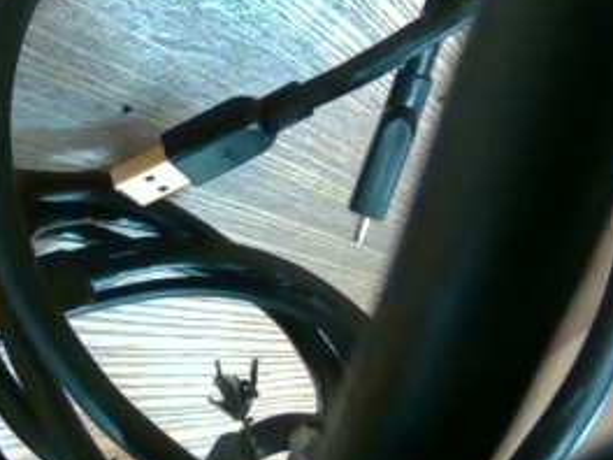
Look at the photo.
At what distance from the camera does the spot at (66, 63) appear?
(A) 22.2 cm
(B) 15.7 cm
B

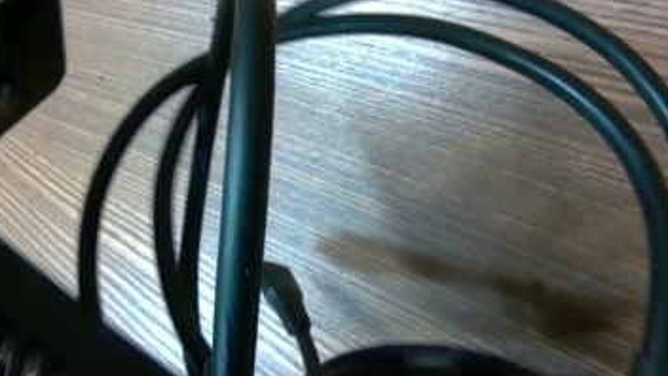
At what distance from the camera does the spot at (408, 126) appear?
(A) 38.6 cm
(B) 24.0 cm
B

